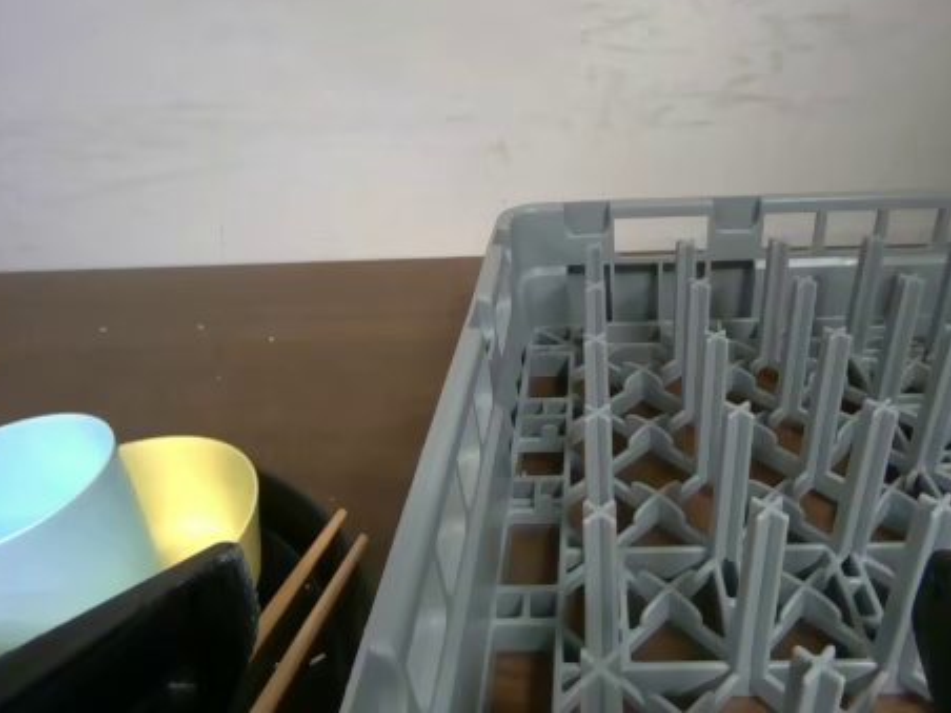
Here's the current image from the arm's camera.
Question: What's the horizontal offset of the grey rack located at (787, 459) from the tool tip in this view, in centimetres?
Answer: 11.0 right

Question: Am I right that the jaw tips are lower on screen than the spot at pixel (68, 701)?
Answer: no

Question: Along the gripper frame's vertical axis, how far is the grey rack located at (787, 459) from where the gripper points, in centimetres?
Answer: 13.7 down

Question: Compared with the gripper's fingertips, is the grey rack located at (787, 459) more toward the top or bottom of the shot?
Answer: top

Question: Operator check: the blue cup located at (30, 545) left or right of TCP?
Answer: left

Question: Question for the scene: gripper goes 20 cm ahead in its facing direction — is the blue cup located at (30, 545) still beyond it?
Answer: no

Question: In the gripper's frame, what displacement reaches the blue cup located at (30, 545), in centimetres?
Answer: 18.0 left, then 8.5 down, then 10.0 forward

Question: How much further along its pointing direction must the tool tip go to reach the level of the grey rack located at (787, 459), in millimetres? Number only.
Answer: 225

